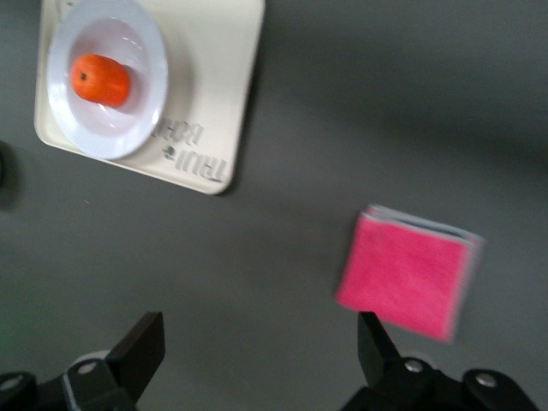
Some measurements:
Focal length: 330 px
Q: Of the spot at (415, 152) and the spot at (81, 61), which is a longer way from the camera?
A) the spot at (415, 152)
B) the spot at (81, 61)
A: B)
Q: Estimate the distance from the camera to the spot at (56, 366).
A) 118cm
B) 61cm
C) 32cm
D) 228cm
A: B)
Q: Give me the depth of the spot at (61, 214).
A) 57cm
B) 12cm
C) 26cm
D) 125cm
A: A)
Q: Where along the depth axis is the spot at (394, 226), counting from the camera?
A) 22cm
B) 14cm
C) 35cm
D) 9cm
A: C)
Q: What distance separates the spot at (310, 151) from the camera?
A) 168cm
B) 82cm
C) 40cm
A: C)
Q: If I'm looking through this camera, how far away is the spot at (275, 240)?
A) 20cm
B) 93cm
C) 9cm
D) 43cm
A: D)
